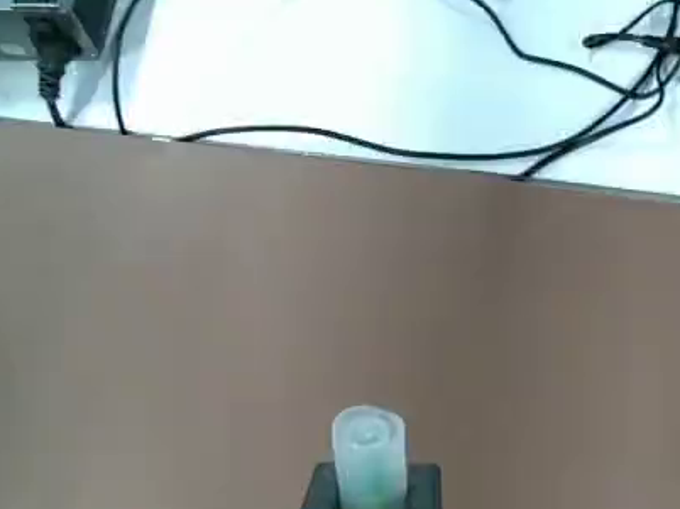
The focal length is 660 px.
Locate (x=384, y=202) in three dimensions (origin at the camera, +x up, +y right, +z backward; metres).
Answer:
(0.036, 0.032, -0.452)

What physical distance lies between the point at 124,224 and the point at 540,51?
1.093ft

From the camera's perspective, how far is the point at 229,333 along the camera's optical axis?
426mm

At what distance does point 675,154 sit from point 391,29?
238 mm

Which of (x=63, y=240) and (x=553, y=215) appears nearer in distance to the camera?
(x=553, y=215)

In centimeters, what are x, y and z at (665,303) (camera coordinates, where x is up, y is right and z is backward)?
(-3.1, 20.7, -39.4)

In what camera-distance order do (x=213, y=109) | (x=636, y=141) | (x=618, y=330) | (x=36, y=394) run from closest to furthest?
(x=618, y=330) < (x=36, y=394) < (x=636, y=141) < (x=213, y=109)

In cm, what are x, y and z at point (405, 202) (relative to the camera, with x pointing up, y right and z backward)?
(3.6, 4.5, -45.0)

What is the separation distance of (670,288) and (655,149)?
112 millimetres

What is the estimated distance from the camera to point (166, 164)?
0.487m

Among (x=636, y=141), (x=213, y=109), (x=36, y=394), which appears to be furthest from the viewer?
(x=213, y=109)

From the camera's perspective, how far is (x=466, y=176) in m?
0.452

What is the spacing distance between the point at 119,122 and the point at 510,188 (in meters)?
0.294

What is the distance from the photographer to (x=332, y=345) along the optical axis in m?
0.414

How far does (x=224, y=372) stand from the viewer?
0.416 metres

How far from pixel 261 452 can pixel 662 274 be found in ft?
0.900

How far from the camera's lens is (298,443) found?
0.391m

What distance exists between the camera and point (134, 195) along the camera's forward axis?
47.9 centimetres

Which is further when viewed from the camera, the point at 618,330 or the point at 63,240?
the point at 63,240

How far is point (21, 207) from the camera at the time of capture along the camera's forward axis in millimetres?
487

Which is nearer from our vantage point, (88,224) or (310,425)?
(310,425)

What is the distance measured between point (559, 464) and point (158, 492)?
233 millimetres

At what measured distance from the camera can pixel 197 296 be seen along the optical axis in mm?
440
